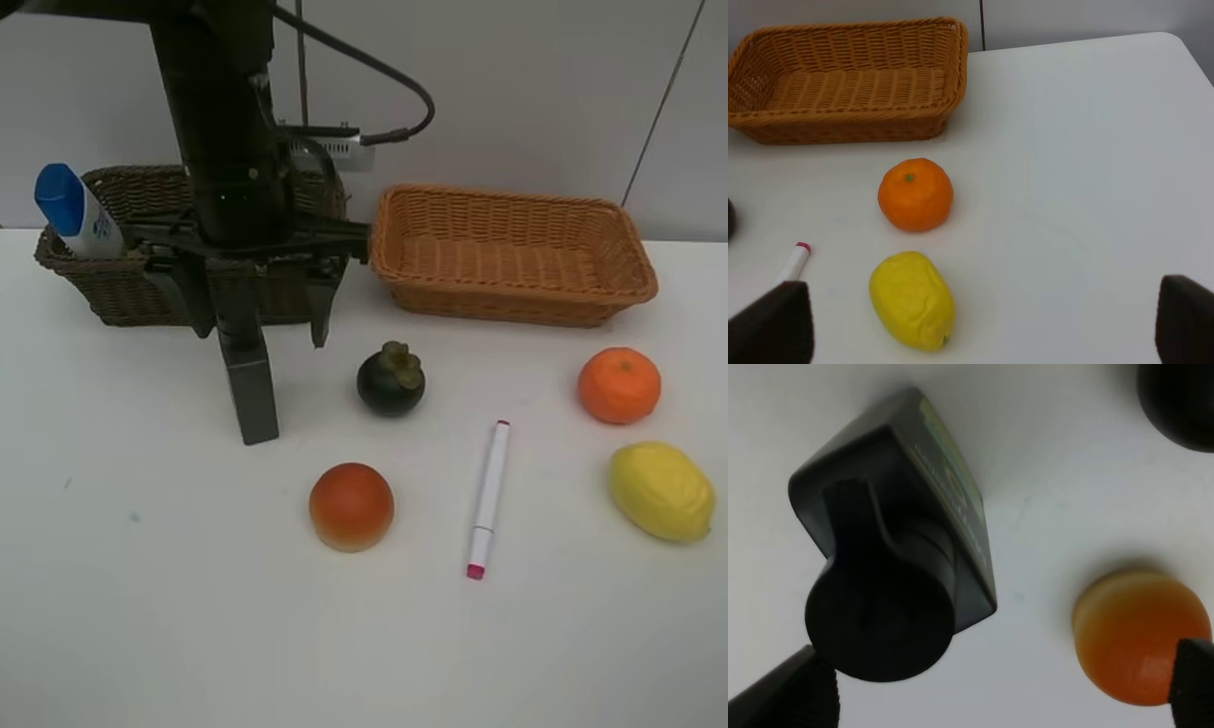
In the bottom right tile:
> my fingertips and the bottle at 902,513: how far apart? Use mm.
51 mm
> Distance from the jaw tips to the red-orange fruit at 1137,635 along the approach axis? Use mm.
87 mm
